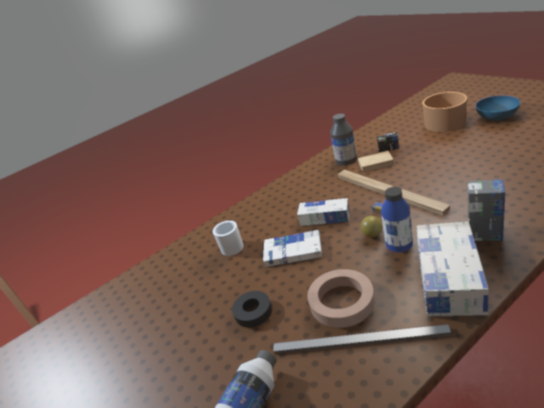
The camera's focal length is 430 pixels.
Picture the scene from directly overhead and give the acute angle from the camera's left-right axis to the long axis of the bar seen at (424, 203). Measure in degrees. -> 52°
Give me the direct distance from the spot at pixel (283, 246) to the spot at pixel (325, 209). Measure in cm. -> 13 cm
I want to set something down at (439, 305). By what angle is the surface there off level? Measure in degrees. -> 90°
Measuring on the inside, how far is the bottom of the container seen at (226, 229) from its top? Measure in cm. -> 5 cm
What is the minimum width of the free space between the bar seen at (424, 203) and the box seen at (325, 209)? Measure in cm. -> 9 cm
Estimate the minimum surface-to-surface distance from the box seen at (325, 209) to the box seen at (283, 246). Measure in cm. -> 4 cm
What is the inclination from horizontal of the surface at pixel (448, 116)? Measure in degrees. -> 88°
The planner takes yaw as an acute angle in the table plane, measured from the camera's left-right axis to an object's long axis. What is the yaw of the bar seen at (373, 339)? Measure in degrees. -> 4°
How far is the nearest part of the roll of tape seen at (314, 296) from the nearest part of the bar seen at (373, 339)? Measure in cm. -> 2 cm
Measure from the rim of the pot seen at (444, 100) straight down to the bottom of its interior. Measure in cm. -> 6 cm
